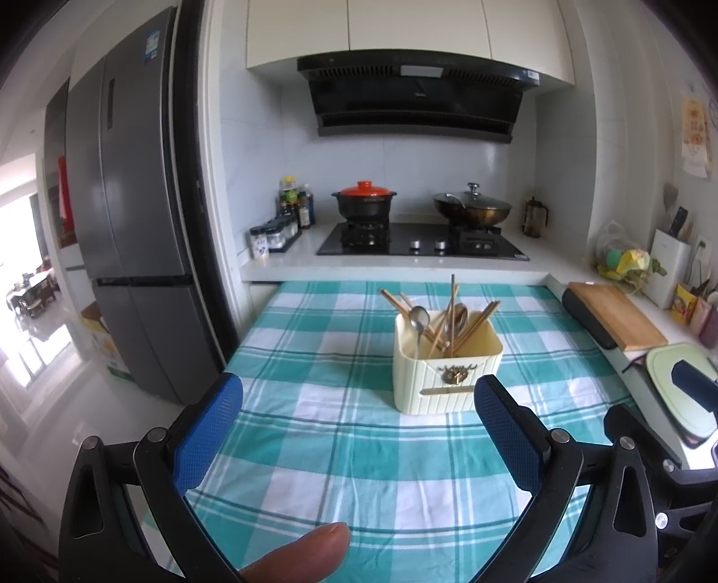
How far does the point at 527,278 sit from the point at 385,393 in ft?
2.087

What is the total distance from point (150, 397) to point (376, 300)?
1.592 meters

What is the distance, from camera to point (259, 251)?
0.902 meters

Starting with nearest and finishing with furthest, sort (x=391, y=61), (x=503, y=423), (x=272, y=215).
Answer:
(x=503, y=423)
(x=391, y=61)
(x=272, y=215)

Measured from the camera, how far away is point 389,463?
1.145ft

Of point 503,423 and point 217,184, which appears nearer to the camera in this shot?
point 503,423

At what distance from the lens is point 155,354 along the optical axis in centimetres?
108.5

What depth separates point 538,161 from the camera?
1.046 meters

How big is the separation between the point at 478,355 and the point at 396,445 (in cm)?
20.3

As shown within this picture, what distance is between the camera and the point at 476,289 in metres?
0.778

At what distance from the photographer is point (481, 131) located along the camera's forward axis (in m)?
0.988

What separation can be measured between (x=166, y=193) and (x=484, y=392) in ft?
3.213

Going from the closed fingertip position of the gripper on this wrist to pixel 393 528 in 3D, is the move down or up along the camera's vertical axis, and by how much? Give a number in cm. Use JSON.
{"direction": "down", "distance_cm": 25.8}

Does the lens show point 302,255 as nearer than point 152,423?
Yes

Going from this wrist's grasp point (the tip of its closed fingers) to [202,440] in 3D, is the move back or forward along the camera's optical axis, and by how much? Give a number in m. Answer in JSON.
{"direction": "back", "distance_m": 0.056}

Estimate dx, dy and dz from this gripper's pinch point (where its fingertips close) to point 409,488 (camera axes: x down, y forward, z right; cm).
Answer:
(22.7, 17.9, 7.2)

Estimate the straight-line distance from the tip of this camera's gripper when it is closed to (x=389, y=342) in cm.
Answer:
48.0

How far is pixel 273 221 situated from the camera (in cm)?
102.4

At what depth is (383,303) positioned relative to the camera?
75.0cm

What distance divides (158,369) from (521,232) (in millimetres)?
1973

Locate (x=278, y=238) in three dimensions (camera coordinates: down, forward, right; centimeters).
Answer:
(-21.0, 96.0, -28.4)

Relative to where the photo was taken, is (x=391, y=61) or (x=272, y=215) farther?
(x=272, y=215)

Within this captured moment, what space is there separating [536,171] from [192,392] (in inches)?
81.24

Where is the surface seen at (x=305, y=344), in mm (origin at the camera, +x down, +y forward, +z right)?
(106, 604, -113)

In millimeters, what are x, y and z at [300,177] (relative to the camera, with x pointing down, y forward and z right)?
(-589, 1264, -276)

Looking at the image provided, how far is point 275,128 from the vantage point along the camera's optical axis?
1.060m

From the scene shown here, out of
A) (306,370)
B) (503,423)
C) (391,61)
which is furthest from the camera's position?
(391,61)
